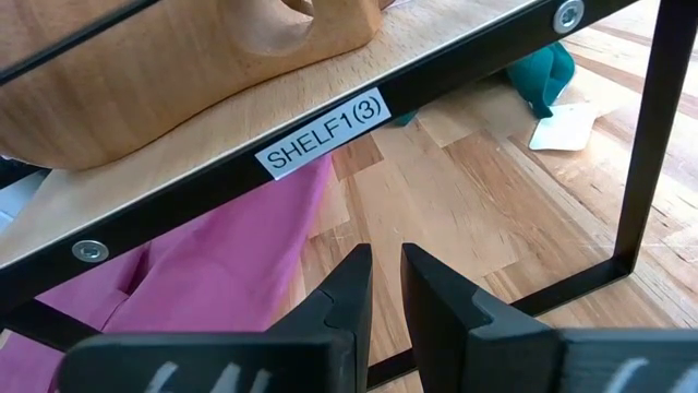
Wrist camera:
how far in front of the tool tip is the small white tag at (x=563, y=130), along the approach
14.8 cm.
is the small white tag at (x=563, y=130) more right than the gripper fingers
Yes.
